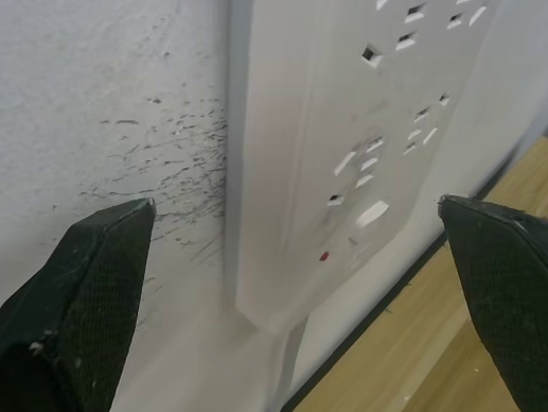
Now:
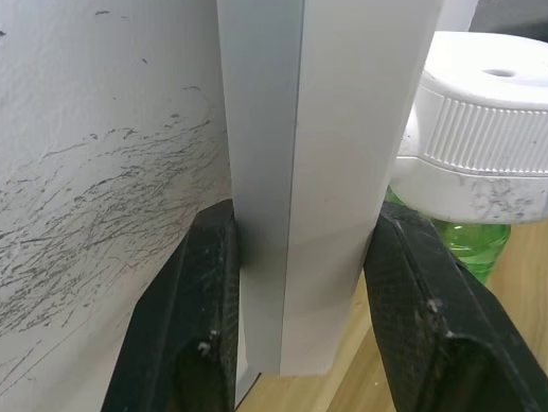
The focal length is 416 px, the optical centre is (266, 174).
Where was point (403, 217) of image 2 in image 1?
on the gripper
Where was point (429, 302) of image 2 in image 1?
on the gripper
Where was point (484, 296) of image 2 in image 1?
on the gripper
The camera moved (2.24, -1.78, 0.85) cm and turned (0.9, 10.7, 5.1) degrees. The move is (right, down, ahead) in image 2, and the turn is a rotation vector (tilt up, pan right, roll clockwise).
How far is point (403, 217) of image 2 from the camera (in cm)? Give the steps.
Match in image 1: it moves with the camera, so can't triangulate
Estimated depth ≈ 7.9 cm
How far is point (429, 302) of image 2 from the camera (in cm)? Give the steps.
Match in image 1: it moves with the camera, so can't triangulate
Estimated depth ≈ 6.1 cm
